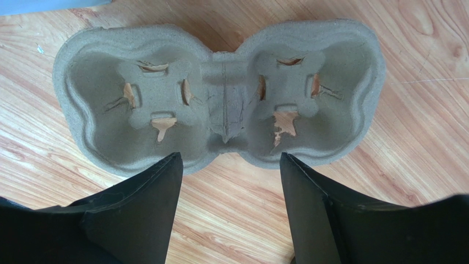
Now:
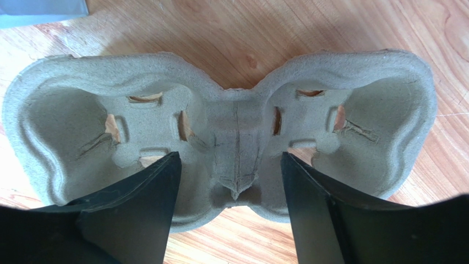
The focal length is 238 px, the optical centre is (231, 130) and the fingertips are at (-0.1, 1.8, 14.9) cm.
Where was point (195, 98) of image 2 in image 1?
[194, 66]
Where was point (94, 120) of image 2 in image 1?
[115, 86]
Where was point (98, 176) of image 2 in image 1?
[118, 133]
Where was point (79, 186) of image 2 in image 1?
[104, 137]
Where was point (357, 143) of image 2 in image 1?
[329, 103]
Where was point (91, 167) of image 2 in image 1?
[113, 123]
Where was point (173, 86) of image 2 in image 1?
[177, 57]
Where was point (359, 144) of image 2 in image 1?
[331, 104]
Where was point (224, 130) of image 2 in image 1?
[214, 85]
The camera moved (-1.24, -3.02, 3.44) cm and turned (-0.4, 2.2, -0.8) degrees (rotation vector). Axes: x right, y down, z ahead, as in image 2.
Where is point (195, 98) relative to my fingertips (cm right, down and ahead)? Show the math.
Same point in image 1: (194, 66)
Lens distortion: small
Without the rotation = (194, 66) rotated by (0.4, -2.2, 0.8) degrees = (185, 63)
Disparity in y = 63 − 98 = -35 px
Pixels from centre = 63 − 130 = -67 px
Depth = (focal length × move down − pixels from centre × move ahead) / disparity = (238 × (-3.02) − (-67) × 3.44) / (-35) = (-718.76 − (-230.48)) / (-35) = -488.28 / (-35) = 14.0 cm
Right of the camera = (x − centre x) × depth / focal length = (195 − 231) × 14.0 / 238 = -2.1 cm
Down from the camera = (y − centre y) × depth / focal length = (98 − 130) × 14.0 / 238 = -1.9 cm
Offset = (right, down, depth) − fingertips = (-2.1, -1.9, 14.0) − (-0.1, 1.8, 14.9) = (-2.0, -3.7, -0.9) cm
Is that point where the fingertips would close? no
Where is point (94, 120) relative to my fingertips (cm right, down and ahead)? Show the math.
Same point in image 1: (115, 86)
Lens distortion: small
Without the rotation = (115, 86) rotated by (0.4, -2.2, 0.8) degrees = (104, 82)
Disparity in y = 82 − 120 = -38 px
Pixels from centre = 82 − 130 = -48 px
Depth = (focal length × move down − pixels from centre × move ahead) / disparity = (238 × (-3.02) − (-48) × 3.44) / (-38) = (-718.76 − (-165.12)) / (-38) = -553.64 / (-38) = 14.6 cm
Right of the camera = (x − centre x) × depth / focal length = (94 − 231) × 14.6 / 238 = -8.4 cm
Down from the camera = (y − centre y) × depth / focal length = (120 − 130) × 14.6 / 238 = -0.6 cm
Offset = (right, down, depth) − fingertips = (-8.4, -0.6, 14.6) − (-0.1, 1.8, 14.9) = (-8.3, -2.4, -0.3) cm
Is that point where the fingertips would close? no
